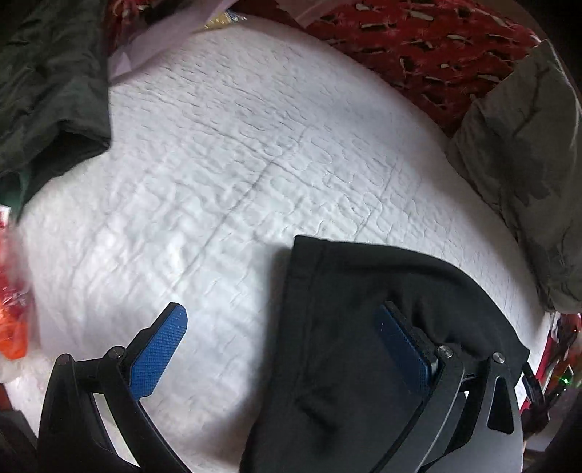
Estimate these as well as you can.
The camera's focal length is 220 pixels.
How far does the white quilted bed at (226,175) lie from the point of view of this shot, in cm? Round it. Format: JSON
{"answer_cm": 18}
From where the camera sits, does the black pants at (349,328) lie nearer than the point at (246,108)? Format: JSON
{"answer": true}
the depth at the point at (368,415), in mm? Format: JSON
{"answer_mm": 145}
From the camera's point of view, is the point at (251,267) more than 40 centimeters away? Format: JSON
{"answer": false}
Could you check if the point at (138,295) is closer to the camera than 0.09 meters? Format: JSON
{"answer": false}
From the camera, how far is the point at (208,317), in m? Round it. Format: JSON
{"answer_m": 0.16}
